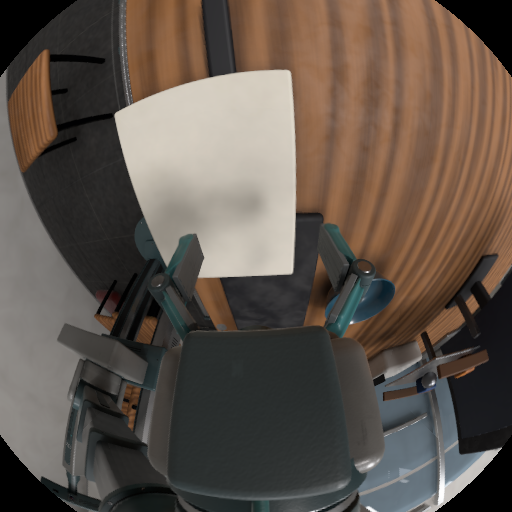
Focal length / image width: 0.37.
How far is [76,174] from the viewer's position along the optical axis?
82.7 cm

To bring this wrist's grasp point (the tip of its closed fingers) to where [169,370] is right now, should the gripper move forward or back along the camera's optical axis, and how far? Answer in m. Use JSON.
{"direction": "back", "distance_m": 0.089}

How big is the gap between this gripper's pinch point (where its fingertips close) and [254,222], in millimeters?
105

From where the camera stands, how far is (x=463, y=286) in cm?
36.7

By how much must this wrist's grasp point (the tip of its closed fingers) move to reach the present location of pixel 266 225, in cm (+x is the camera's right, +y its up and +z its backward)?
(1.1, 3.0, -10.2)

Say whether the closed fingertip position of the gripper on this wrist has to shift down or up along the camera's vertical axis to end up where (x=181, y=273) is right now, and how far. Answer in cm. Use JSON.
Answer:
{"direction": "down", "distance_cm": 2.0}

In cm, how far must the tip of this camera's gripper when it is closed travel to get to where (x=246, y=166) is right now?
10.4

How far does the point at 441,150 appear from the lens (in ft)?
0.51

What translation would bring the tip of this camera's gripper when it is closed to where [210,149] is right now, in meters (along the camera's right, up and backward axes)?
(-0.051, 0.106, -0.041)

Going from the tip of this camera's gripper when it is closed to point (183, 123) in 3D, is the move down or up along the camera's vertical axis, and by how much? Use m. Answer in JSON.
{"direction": "up", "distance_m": 0.132}

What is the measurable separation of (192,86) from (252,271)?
0.26 meters

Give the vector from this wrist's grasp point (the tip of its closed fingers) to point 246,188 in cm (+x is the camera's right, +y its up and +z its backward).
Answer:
(-1.3, 6.8, -7.1)

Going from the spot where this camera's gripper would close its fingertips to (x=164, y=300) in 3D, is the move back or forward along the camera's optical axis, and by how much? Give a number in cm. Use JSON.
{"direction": "back", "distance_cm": 4.1}

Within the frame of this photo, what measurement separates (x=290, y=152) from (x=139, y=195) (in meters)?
0.20

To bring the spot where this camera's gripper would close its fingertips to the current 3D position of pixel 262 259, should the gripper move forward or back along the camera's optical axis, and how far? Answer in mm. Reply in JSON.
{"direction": "forward", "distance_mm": 139}

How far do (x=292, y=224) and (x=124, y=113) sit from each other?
258mm

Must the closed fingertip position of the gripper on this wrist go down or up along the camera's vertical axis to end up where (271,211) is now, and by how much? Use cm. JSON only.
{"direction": "up", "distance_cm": 4.5}

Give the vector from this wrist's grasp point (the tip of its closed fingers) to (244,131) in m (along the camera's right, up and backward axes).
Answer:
(-0.014, 0.119, -0.028)

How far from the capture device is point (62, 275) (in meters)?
1.38

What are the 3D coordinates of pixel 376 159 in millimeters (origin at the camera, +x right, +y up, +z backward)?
(161, 129, -192)
